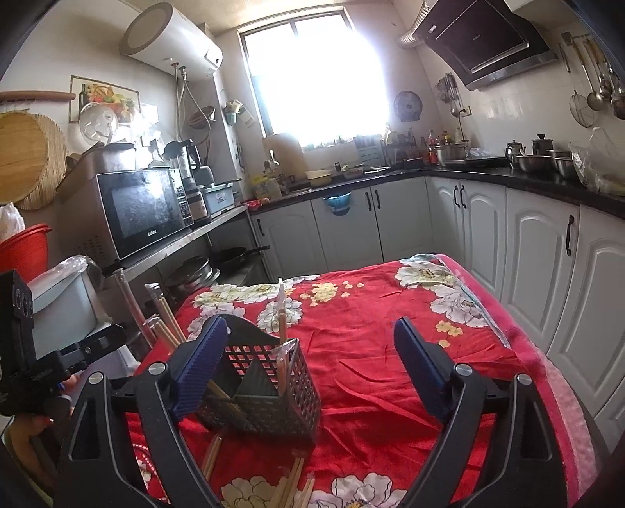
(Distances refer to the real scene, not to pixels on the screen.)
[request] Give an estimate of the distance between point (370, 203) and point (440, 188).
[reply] 490mm
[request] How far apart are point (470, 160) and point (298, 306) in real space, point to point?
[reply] 1157mm
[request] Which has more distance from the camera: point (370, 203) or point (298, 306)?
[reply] point (370, 203)
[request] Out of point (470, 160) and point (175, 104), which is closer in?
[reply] point (470, 160)
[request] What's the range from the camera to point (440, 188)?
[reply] 1301mm
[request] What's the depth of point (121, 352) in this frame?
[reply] 470mm
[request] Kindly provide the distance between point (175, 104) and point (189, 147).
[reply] 823mm
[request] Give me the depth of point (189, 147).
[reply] 996mm
